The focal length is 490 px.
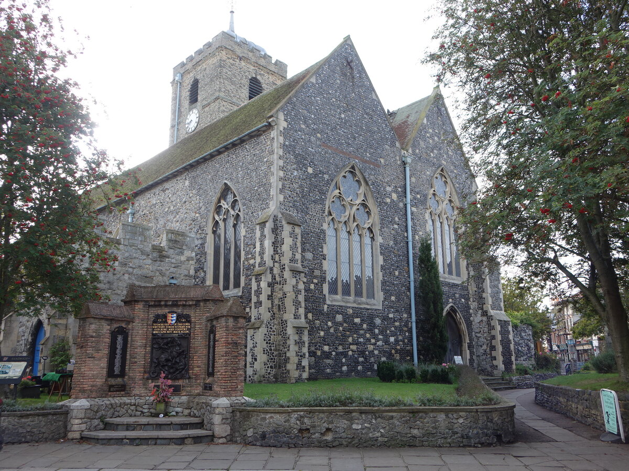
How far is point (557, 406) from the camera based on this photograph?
14.3 meters

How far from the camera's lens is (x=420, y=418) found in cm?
916

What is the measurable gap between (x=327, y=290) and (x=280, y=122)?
6.21 meters

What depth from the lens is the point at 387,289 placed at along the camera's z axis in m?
19.6

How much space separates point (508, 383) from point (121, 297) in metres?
17.1

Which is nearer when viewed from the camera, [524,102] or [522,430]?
[522,430]

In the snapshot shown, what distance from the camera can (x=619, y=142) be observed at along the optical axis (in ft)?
26.9

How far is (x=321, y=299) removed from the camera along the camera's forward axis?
669 inches

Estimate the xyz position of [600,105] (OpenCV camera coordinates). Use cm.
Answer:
(485, -220, 830)

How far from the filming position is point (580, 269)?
14469mm

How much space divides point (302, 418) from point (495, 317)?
1697cm

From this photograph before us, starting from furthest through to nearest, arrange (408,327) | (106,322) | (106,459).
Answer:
(408,327), (106,322), (106,459)

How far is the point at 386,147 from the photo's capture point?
21.5 meters

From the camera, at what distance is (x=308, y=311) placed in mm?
16500

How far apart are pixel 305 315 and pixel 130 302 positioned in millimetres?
6605

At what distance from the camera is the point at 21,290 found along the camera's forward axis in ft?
39.3

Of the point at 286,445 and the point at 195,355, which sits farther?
the point at 195,355

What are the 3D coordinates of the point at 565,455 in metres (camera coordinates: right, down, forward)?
(4.37, 3.84, 8.54)

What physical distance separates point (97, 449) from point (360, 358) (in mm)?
10570

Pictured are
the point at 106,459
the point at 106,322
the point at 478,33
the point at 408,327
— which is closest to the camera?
the point at 106,459

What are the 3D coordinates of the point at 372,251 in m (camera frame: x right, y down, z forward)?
(2.36, 0.65, 19.77)

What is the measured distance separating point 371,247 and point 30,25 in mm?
13384

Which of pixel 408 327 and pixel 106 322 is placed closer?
pixel 106 322
